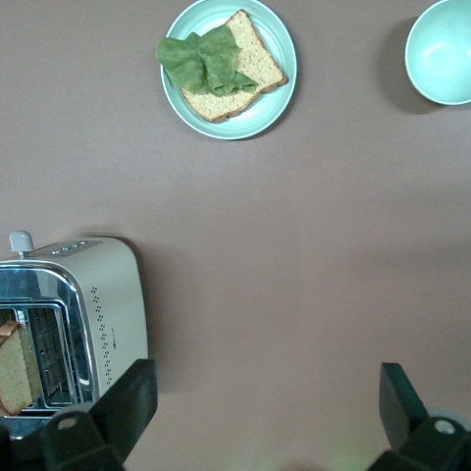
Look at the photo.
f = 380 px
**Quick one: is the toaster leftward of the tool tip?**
yes

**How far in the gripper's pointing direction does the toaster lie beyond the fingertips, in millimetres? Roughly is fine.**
301

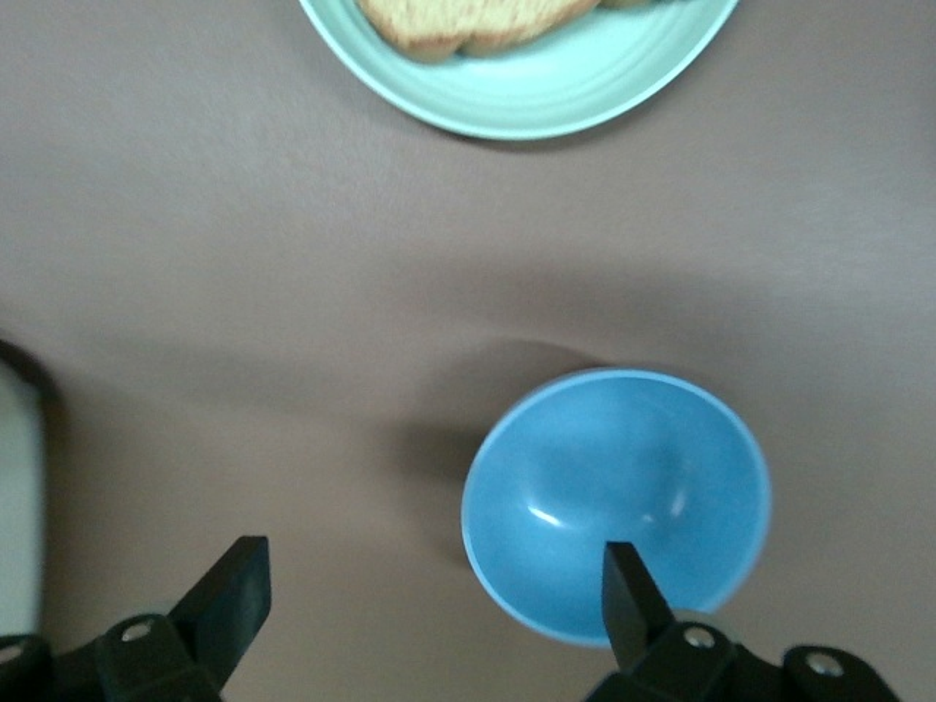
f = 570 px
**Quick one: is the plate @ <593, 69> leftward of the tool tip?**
no

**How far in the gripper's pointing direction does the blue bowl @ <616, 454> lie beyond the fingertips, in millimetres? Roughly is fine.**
127

